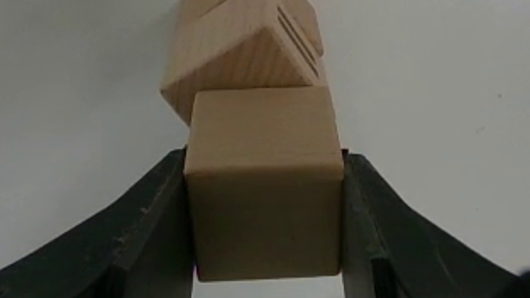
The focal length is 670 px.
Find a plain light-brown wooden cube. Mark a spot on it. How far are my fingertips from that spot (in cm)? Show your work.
Where the fingertips would meet: at (267, 164), depth ≈ 14.9 cm
Plain light-brown wooden cube: at (263, 153), depth ≈ 13.0 cm
Forward = object depth - fingertip depth = 13.0 - 14.9 = -1.9 cm
Right of the fingertips ≈ 0.0 cm
Down from the fingertips ≈ -0.5 cm
Straight-line distance = √(forward² + right² + down²) = √((-1.9)² + 0.0² + (-0.5)²) = 2.0 cm
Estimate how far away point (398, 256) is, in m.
0.085
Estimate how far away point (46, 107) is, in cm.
21.3
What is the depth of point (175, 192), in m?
0.117
